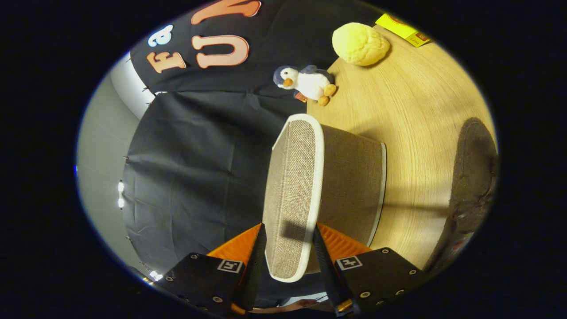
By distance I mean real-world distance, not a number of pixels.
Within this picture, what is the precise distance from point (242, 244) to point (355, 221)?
170 millimetres

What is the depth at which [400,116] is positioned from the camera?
19.2 cm

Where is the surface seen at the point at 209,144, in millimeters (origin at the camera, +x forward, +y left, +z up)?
(848, 511, 159)

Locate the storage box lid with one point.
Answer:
[294,195]

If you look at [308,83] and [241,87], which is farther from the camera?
[241,87]

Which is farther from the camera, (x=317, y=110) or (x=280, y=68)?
(x=317, y=110)

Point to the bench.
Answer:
[416, 133]

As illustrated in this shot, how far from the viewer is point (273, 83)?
0.827m

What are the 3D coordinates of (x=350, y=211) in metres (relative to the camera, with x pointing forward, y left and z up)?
(0.188, -0.090, -0.076)

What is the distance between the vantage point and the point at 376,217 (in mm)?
210

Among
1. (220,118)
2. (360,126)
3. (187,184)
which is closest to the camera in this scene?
(360,126)

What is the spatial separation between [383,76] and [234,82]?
94.1 centimetres

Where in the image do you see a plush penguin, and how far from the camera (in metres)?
[305, 83], 0.409 metres

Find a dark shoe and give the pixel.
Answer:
(474, 177)

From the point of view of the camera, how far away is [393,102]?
203mm

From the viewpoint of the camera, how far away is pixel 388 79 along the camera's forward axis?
0.645 feet

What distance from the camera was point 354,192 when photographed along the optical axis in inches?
7.59

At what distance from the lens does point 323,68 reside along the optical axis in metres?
0.570

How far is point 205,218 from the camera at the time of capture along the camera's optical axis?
75.2 cm

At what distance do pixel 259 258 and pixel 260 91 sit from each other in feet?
3.426

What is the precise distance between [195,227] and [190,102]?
40.53 inches
